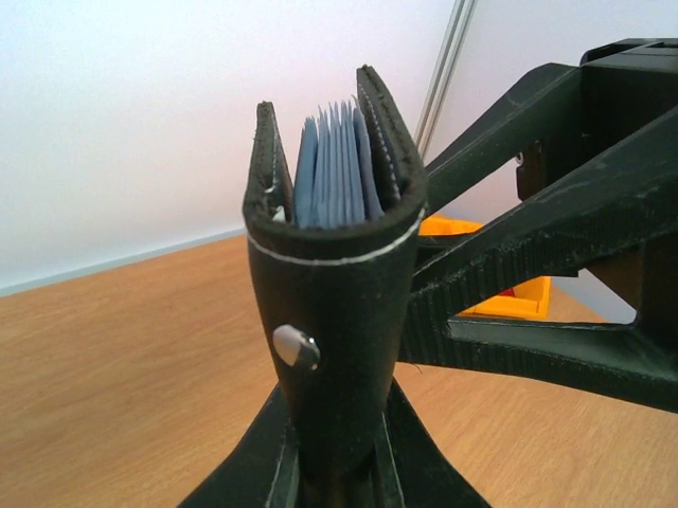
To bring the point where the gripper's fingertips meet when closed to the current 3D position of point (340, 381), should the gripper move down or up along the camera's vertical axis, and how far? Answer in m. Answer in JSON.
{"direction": "up", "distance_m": 0.016}

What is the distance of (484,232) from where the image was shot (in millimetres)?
86

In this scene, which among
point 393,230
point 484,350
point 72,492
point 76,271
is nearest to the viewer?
point 393,230

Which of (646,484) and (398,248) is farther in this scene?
(646,484)

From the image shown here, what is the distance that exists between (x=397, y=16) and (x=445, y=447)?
2.213ft

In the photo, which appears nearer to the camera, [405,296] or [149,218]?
[405,296]

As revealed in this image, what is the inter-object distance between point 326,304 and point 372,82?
4.9cm

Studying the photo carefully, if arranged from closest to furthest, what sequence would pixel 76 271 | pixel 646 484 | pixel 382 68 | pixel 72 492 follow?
pixel 72 492 → pixel 646 484 → pixel 76 271 → pixel 382 68

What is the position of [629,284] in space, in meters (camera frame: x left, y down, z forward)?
(-0.077, 0.009, 0.108)

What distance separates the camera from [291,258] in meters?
0.045

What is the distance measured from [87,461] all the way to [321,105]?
594mm

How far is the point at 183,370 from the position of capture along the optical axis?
474 millimetres

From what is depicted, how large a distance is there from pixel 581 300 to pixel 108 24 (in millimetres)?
834

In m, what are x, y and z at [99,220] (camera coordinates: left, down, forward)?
(0.328, -0.042, 0.571)

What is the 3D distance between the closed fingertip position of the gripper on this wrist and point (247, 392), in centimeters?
40.6

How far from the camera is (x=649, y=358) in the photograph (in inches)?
3.65

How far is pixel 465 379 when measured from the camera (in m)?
0.542

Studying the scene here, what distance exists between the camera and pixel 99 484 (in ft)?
1.195

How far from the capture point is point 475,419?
493mm

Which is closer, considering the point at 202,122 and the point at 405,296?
the point at 405,296

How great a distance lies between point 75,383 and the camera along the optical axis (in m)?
0.437

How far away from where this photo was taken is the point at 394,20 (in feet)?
2.341

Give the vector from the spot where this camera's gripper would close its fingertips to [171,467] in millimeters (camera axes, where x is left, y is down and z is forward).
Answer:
(155, 170, 291)

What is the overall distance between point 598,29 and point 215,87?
0.600m

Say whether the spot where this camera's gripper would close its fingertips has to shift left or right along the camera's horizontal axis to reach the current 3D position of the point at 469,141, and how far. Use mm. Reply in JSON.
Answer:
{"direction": "right", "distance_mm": 36}

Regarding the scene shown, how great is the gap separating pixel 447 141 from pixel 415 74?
0.161m

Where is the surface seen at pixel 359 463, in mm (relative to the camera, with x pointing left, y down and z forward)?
(-4, 33, 65)
